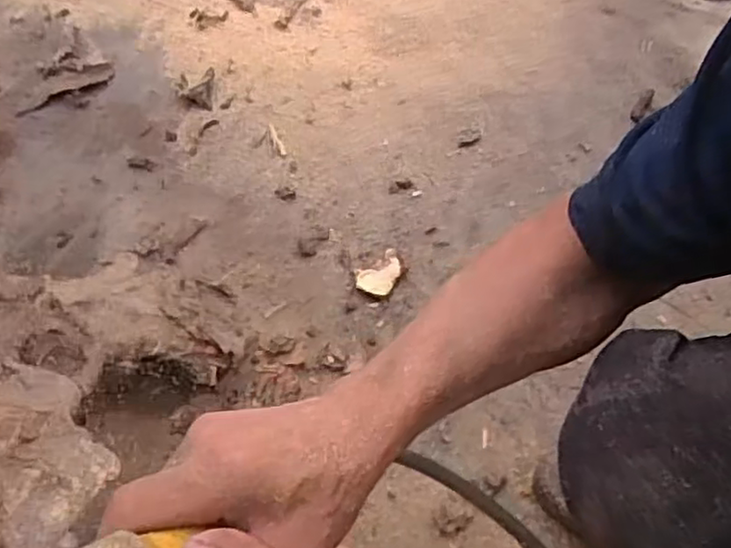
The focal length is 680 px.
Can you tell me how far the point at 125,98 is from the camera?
1079 millimetres

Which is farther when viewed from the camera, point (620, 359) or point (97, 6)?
point (97, 6)

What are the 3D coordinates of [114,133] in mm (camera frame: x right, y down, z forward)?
(-376, -210, 1033)

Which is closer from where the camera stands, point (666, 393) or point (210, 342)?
point (666, 393)

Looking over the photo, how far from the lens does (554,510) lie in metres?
0.669

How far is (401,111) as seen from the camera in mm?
1034

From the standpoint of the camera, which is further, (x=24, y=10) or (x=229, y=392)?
(x=24, y=10)

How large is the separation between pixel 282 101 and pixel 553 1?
51.8 cm

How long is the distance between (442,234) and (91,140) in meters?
0.548

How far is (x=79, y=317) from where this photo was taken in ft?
2.048

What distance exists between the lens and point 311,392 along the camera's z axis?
779 millimetres

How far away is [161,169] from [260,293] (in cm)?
27.0

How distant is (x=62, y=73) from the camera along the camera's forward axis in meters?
1.114

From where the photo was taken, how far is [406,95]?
41.50 inches

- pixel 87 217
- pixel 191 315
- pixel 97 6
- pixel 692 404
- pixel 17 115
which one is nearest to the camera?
pixel 692 404

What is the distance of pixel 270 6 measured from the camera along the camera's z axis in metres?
1.198

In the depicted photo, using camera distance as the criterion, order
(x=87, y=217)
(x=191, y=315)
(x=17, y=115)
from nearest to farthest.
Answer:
1. (x=191, y=315)
2. (x=87, y=217)
3. (x=17, y=115)

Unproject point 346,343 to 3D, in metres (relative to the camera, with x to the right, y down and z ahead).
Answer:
(-0.022, 0.082, 0.808)

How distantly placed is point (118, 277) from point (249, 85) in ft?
1.539

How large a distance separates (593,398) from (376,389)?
0.113m

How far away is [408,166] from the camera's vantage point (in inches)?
37.97

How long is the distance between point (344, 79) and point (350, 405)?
824 mm

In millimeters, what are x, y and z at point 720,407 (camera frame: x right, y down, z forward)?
(158, 60, 303)
